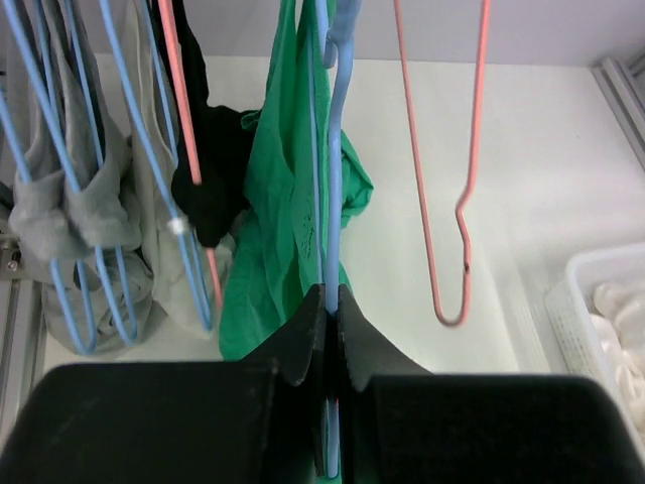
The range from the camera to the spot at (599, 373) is 0.470m.
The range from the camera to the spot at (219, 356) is 0.487m.
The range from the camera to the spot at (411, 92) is 0.700m.
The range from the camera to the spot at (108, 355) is 0.459m.
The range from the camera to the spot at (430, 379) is 0.033m.
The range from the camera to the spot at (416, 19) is 0.642m.
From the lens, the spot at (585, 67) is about 0.814m away.
